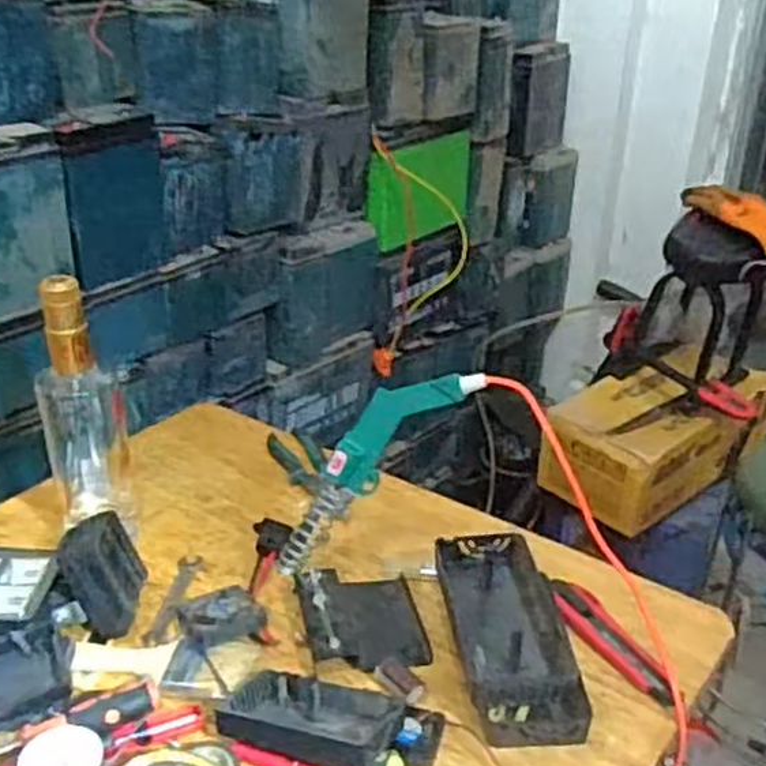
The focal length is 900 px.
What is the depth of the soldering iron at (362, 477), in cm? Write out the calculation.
Edges: (279, 572), (481, 374)
True span across the line of sight ≈ 23.2 cm
Span in pixels = √((481 - 279)² + (572 - 374)²) = 283 px
Distance from the camera = focal length · true span / span in pixels = 900 · 23.2 / 283 = 73.8 cm
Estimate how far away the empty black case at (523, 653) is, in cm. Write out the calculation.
Edges: (479, 535), (544, 747)
True span across the line of sight ≈ 18.1 cm
Span in pixels = √((544 - 479)² + (747 - 535)²) = 222 px
Distance from the camera = focal length · true span / span in pixels = 900 · 18.1 / 222 = 73.4 cm
